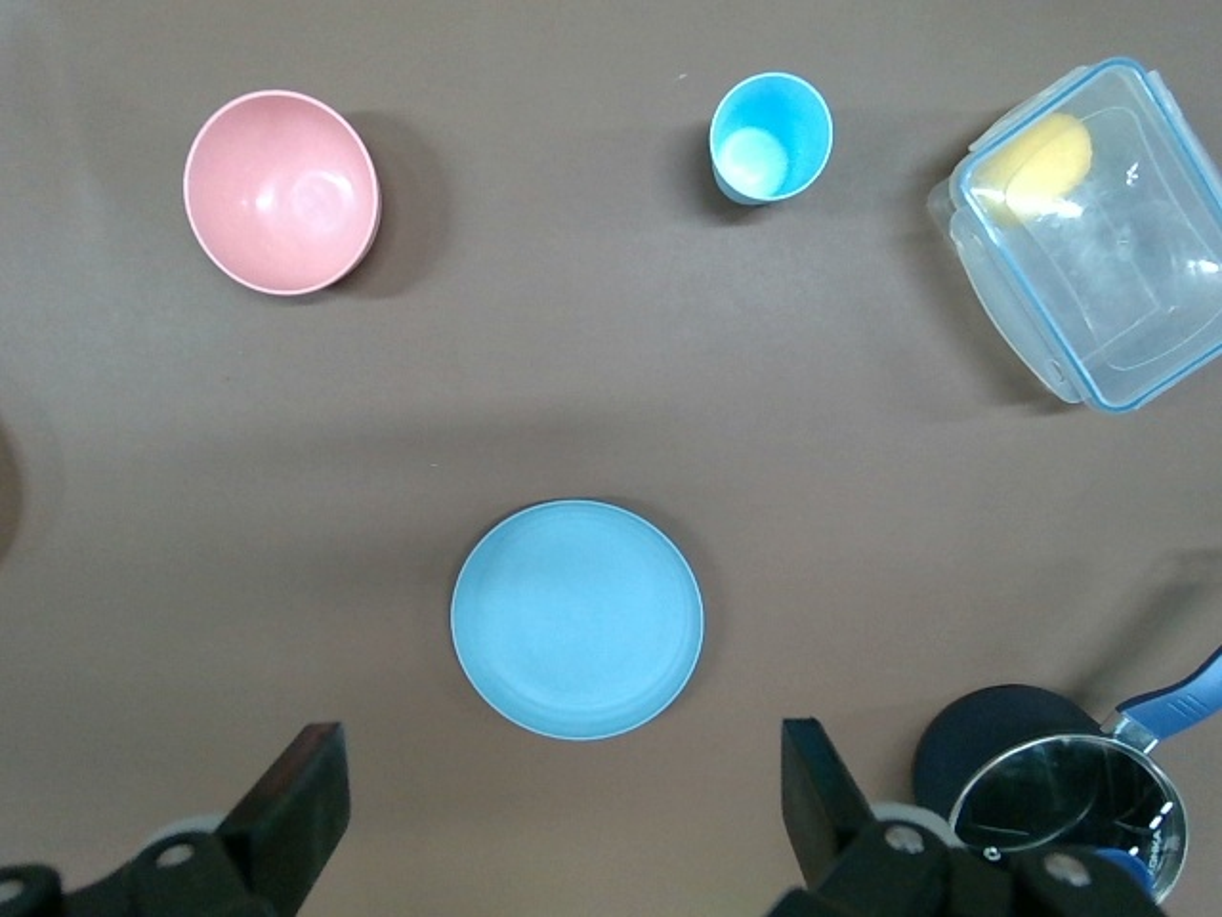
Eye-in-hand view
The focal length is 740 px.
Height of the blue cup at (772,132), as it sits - 5.8 centimetres
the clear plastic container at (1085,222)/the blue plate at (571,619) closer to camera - The clear plastic container
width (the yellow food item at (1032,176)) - 7.8 centimetres
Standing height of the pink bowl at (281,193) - 4.6 centimetres
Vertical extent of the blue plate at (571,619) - 1.6 centimetres
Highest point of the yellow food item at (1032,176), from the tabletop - 5.6 centimetres
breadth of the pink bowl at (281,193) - 13.6 centimetres
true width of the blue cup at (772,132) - 8.3 centimetres
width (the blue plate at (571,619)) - 20.1 centimetres
